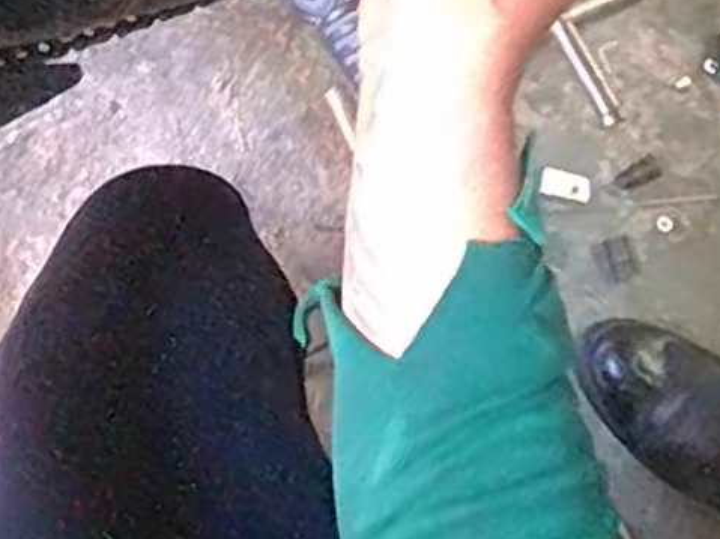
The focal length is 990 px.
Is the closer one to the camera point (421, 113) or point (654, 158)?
point (421, 113)

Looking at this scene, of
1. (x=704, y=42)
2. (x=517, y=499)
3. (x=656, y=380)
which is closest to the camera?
(x=517, y=499)

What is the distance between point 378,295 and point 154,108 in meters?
0.634

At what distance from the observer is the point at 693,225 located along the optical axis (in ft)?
3.170

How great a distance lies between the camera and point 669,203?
968 millimetres

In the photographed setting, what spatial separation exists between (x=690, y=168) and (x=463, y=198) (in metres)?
0.679

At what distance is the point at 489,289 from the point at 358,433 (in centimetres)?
7.5

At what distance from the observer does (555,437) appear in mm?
363

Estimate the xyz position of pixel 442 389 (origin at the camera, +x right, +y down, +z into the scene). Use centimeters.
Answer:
(2.9, 4.3, 36.3)

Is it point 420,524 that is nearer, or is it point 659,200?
point 420,524

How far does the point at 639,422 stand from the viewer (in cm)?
88.8

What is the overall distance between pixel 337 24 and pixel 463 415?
6.94 inches

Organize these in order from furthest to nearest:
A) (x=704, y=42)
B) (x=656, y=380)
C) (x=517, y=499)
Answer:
(x=704, y=42)
(x=656, y=380)
(x=517, y=499)

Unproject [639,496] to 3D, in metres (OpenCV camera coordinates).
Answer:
(0.249, 0.203, 0.933)

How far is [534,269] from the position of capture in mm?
377

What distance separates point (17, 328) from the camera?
0.613m

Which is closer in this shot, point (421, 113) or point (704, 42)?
point (421, 113)

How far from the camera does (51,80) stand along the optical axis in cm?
51.7

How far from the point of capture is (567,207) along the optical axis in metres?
0.960

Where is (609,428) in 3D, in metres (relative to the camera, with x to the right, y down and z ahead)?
(0.218, 0.140, 0.909)

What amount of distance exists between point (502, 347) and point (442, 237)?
0.146 feet

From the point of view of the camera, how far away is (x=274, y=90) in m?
0.961

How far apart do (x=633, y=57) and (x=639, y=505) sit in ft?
1.388
